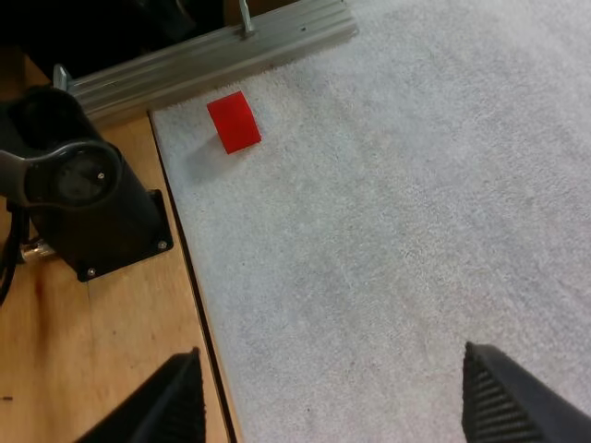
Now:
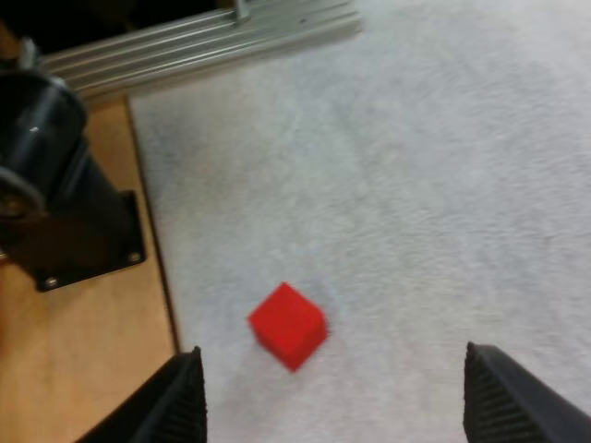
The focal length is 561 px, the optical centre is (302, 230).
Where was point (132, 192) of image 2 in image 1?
[158, 190]
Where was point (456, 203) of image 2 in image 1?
[447, 176]
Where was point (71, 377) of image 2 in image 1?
[112, 348]
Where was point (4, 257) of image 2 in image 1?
[49, 253]
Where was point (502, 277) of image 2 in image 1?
[490, 236]
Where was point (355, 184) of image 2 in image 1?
[355, 167]
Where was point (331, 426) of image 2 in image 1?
[341, 374]
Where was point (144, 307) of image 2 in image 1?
[173, 286]
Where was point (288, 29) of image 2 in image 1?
[289, 39]
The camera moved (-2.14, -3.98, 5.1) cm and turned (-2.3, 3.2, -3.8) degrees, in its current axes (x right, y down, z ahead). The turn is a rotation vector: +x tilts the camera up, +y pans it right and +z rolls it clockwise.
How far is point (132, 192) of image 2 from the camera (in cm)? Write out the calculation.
Same point in image 1: (158, 190)
Lens distortion: small
Without the rotation = (158, 190) rotated by (2.3, -3.2, 3.8) degrees = (127, 156)
Parallax in y = 156 - 192 = -36 px
Pixels from centre = 156 - 230 = -74 px
Depth = (focal length * move down - pixels from centre * move ahead) / parallax = (561 * (-3.98) - (-74) * 5.1) / (-36) = (-2232.78 - (-377.4)) / (-36) = -1855.38 / (-36) = 51.5 cm
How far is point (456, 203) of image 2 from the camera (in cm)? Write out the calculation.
Same point in image 1: (447, 176)
Lens distortion: small
Without the rotation = (447, 176) rotated by (2.3, -3.2, 3.8) degrees = (419, 163)
Parallax in y = 163 - 203 = -40 px
Pixels from centre = 163 - 230 = -67 px
Depth = (focal length * move down - pixels from centre * move ahead) / parallax = (561 * (-3.98) - (-67) * 5.1) / (-40) = (-2232.78 - (-341.7)) / (-40) = -1891.08 / (-40) = 47.3 cm
